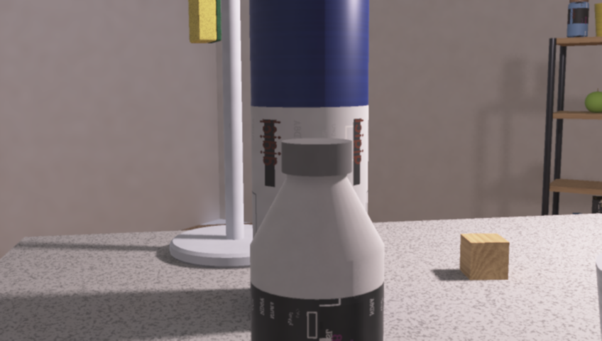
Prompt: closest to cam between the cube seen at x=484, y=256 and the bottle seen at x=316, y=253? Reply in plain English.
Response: The bottle is closest.

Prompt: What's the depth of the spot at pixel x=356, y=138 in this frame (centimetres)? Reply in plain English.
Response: The spot at pixel x=356, y=138 sits about 46.2 centimeters away.

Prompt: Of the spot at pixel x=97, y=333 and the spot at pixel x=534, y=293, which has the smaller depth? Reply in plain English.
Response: Closer: the spot at pixel x=97, y=333

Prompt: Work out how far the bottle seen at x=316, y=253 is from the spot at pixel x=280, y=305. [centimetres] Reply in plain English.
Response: It's about 2.6 centimeters.

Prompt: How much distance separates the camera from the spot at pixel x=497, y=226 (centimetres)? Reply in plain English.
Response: It's 77.9 centimeters away.

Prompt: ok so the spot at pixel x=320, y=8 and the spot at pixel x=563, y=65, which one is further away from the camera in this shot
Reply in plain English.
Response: That would be the spot at pixel x=563, y=65.

